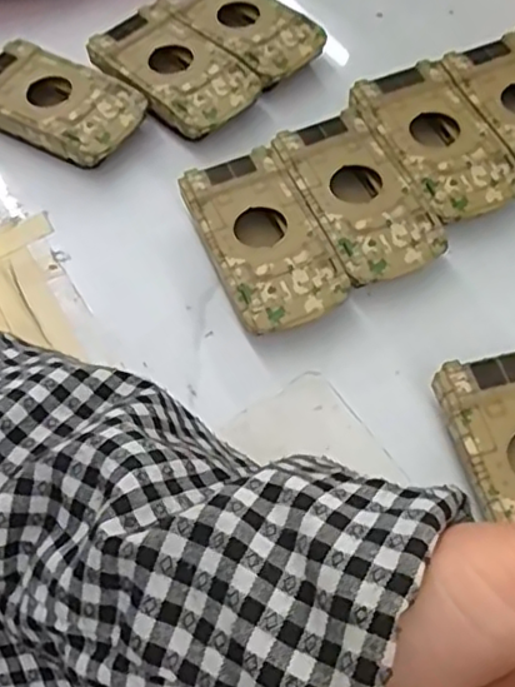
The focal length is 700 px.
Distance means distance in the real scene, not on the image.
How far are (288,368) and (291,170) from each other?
99mm

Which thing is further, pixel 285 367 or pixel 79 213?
pixel 79 213

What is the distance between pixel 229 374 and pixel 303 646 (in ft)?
0.558

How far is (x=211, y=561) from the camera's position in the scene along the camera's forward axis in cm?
16.4

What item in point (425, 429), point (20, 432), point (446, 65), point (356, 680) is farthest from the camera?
point (446, 65)

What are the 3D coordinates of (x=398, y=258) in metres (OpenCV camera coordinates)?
(0.062, -0.038, 0.314)

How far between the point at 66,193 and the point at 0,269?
5.8 cm

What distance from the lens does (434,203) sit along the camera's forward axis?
1.070 feet

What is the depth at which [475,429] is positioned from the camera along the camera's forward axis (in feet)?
0.867

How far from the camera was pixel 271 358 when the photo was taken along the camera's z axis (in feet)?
1.023

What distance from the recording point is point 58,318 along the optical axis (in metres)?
0.338

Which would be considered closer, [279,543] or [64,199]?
[279,543]

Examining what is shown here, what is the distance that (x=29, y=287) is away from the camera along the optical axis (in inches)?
13.69

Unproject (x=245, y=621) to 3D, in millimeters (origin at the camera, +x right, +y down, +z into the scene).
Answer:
(-3, 62, 154)

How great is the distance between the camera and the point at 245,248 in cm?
32.0

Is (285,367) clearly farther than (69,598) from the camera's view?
Yes

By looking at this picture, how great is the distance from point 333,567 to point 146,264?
221mm

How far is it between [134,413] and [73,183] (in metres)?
0.206

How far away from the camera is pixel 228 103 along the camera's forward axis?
37.5 centimetres

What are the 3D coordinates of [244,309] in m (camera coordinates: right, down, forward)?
(-0.006, -0.014, 0.304)

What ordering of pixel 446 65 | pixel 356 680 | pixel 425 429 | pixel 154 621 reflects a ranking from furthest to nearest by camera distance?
pixel 446 65
pixel 425 429
pixel 154 621
pixel 356 680

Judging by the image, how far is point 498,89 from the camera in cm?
36.4

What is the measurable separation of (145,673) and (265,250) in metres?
0.198
